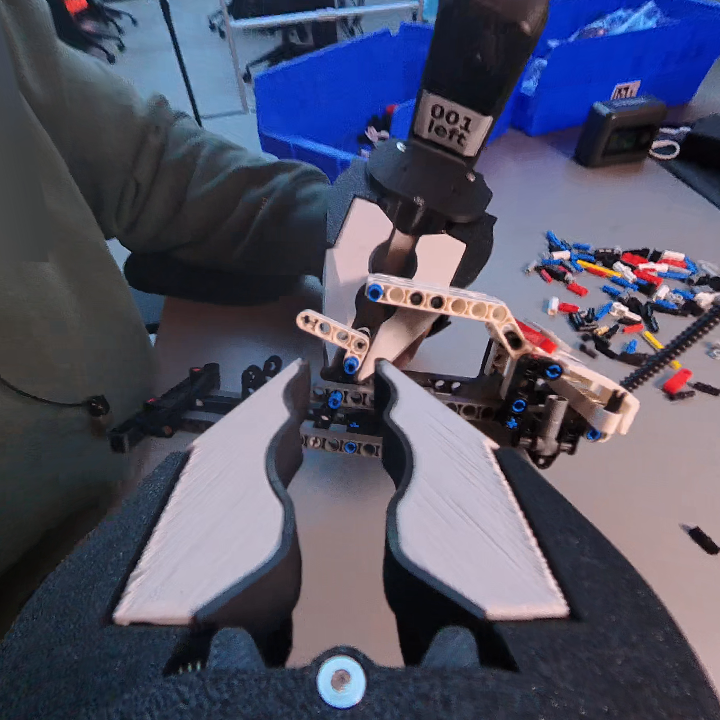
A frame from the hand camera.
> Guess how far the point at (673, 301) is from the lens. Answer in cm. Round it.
roughly 38cm
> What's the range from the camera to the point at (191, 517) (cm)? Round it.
roughly 7cm
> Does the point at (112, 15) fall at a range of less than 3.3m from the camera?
no
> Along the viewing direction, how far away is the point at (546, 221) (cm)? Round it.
roughly 48cm
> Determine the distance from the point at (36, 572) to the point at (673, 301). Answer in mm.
roughly 490mm
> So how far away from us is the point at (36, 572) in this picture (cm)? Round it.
roughly 20cm
